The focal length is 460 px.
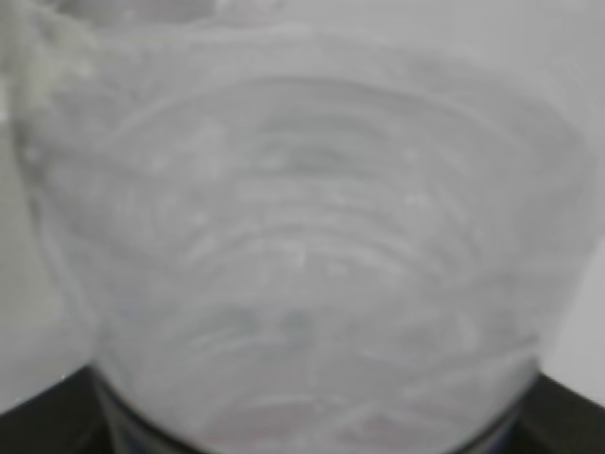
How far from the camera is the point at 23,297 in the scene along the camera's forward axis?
29.3 cm

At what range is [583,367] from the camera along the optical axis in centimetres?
29.0

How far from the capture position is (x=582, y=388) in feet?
0.913

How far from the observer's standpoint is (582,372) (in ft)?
0.942

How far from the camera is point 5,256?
29.8 centimetres

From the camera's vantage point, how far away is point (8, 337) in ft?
0.930

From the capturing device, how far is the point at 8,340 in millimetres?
282
